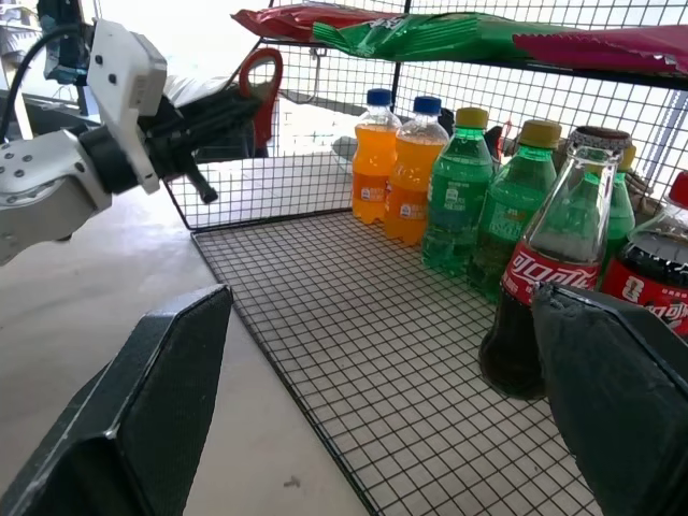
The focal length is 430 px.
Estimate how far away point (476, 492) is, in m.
0.235
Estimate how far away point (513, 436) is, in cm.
27.1
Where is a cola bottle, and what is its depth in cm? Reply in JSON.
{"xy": [560, 249], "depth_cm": 26.4}
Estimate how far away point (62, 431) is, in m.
0.057
